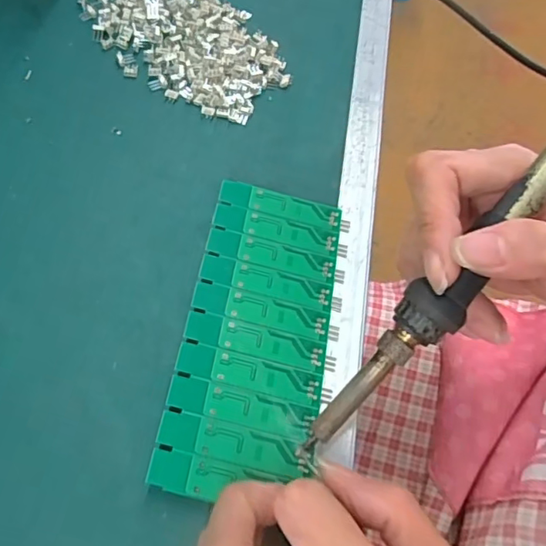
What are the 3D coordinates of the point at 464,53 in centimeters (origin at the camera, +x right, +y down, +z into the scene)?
(53.2, -61.8, 146.5)

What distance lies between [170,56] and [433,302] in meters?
0.20

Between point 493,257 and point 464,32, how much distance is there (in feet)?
5.12

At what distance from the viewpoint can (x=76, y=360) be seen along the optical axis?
0.765 feet

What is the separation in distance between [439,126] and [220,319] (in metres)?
1.28

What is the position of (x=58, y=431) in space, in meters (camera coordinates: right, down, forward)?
(-0.087, 0.062, 0.221)

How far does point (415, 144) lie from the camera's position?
133.6cm

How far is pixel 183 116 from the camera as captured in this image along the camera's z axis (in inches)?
11.51

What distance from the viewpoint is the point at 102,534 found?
0.21m

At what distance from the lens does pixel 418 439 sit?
0.42 meters

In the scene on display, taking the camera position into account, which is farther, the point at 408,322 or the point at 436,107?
the point at 436,107

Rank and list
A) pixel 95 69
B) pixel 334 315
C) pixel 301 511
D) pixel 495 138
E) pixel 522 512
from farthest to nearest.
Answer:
1. pixel 495 138
2. pixel 522 512
3. pixel 95 69
4. pixel 334 315
5. pixel 301 511

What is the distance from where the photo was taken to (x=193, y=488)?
8.51 inches

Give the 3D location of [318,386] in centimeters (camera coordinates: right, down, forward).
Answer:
(1.8, 4.6, 24.0)

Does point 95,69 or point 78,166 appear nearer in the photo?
point 78,166

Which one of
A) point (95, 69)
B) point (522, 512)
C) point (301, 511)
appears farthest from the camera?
point (522, 512)

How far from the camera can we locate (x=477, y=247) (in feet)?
0.65

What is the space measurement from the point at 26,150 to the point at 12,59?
7.1 centimetres

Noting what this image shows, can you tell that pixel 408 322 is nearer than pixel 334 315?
Yes

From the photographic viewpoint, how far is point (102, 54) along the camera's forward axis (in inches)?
11.90

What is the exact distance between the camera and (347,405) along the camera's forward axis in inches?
8.69

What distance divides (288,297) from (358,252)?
0.05 meters

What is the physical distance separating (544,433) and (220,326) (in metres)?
0.24
